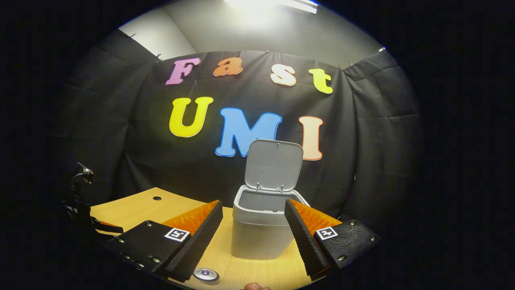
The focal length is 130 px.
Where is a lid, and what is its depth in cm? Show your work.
Location: (274, 157)
Edges: (246, 162), (300, 168)
Size in pixels = √((300 - 246)² + (168 - 162)²) = 54 px
Physical size ≈ 19.9 cm
Distance = focal length · physical size / size in pixels = 130 · 19.9 / 54 = 47.9 cm
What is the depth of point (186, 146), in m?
0.692
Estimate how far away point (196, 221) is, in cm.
9.0
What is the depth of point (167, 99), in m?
0.676
